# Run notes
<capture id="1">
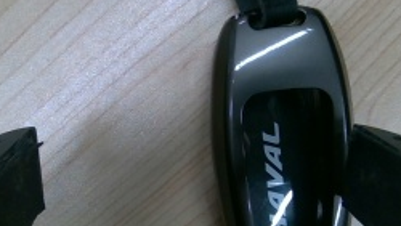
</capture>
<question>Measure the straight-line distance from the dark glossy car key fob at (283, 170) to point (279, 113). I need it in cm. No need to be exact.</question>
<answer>2cm</answer>
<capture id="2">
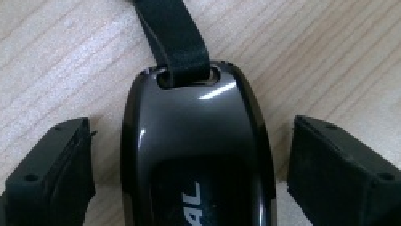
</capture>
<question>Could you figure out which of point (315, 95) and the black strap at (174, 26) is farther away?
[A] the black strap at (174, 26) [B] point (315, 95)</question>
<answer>B</answer>
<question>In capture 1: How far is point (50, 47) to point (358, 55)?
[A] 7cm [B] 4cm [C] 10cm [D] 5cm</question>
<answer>C</answer>
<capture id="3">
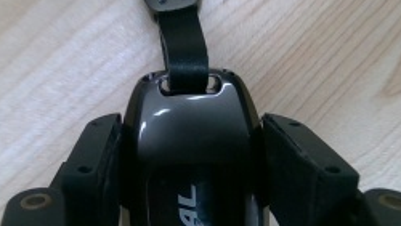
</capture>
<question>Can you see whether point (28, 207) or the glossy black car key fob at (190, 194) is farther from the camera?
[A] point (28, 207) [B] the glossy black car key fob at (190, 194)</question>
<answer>B</answer>
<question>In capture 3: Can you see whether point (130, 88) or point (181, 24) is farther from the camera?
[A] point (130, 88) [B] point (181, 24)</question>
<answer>A</answer>
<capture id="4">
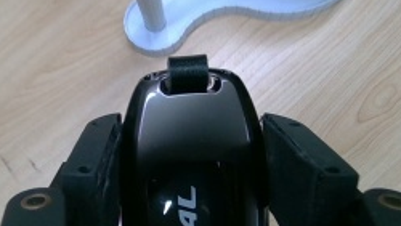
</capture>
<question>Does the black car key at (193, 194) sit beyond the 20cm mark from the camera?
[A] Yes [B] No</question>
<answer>B</answer>
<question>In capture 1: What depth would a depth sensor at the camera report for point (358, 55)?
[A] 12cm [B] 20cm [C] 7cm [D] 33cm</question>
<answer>A</answer>
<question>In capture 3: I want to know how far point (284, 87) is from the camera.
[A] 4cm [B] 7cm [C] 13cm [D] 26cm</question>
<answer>C</answer>
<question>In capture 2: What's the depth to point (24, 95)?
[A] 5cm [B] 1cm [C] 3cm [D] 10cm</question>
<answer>D</answer>
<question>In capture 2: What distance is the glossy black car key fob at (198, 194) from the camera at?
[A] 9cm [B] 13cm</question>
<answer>A</answer>
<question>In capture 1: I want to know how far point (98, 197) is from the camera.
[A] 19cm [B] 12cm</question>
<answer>B</answer>
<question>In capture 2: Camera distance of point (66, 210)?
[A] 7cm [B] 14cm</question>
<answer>A</answer>
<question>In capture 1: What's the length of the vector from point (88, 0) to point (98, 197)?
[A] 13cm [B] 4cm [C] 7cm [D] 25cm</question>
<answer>C</answer>
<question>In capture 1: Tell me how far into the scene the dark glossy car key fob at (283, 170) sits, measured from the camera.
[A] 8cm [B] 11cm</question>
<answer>B</answer>
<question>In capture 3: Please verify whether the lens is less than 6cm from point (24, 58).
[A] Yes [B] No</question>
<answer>B</answer>
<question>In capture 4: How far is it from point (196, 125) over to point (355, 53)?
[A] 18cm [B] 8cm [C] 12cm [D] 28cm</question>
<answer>D</answer>
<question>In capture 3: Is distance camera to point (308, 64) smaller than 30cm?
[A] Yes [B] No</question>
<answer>A</answer>
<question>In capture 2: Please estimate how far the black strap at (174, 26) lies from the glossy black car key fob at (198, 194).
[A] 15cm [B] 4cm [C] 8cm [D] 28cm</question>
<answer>B</answer>
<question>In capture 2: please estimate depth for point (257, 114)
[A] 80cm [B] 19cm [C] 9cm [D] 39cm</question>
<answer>C</answer>
